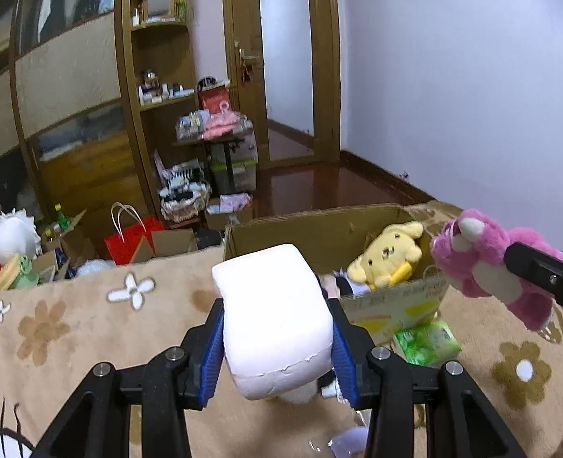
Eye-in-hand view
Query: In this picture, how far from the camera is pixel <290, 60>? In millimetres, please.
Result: 1688 millimeters
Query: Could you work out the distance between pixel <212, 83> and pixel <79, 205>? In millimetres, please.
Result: 1136 millimeters
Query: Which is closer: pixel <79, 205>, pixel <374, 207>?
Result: pixel <374, 207>
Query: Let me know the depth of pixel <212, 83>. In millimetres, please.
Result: 1449 millimeters
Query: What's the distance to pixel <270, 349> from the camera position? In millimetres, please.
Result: 89 millimeters
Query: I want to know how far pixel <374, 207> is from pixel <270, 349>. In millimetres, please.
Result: 289 millimeters
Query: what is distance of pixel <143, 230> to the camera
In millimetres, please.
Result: 833 millimeters
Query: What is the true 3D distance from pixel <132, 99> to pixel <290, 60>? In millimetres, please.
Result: 1292 millimeters
